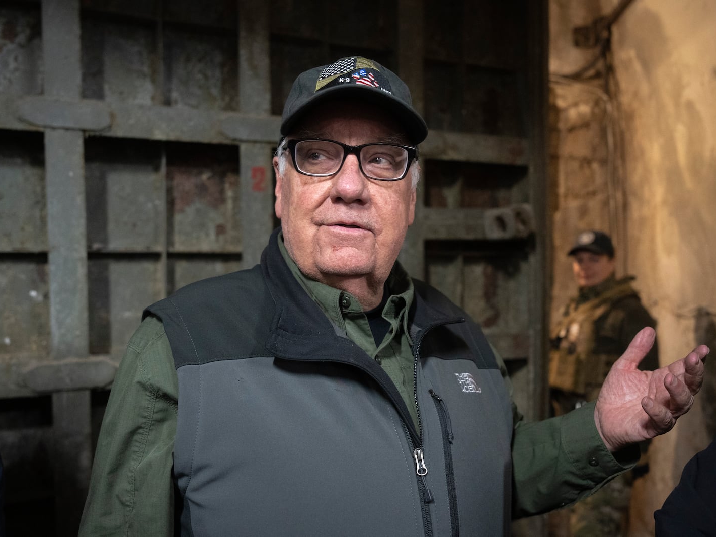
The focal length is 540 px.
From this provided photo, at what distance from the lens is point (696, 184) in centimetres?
352

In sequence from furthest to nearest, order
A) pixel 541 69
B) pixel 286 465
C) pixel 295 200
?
pixel 541 69
pixel 295 200
pixel 286 465

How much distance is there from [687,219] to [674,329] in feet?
2.51

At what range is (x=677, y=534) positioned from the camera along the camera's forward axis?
1.20m

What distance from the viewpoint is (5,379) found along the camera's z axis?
211cm

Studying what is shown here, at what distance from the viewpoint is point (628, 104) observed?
4.28m

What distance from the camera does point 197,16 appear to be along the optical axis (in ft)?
8.02

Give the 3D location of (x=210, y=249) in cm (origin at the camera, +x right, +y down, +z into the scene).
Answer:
(-68, -9, 249)

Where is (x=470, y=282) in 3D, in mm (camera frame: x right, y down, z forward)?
(630, 79, 3062)

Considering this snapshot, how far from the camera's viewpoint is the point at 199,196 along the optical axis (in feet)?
8.20

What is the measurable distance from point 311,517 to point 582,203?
12.9ft

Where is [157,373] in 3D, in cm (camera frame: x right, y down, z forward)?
(-44, 23, 118)

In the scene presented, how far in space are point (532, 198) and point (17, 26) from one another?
2549 millimetres

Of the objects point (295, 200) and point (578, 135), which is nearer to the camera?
point (295, 200)

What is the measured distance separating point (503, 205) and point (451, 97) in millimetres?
672

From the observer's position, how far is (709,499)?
1.23 metres

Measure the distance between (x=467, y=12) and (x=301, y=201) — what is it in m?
2.15

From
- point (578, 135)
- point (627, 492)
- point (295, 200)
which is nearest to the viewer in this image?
point (295, 200)

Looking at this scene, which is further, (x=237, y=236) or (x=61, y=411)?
(x=237, y=236)

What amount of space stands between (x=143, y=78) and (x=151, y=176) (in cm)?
43

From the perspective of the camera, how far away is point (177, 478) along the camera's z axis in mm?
1189

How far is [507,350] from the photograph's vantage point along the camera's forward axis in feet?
9.80

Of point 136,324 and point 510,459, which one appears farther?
point 136,324
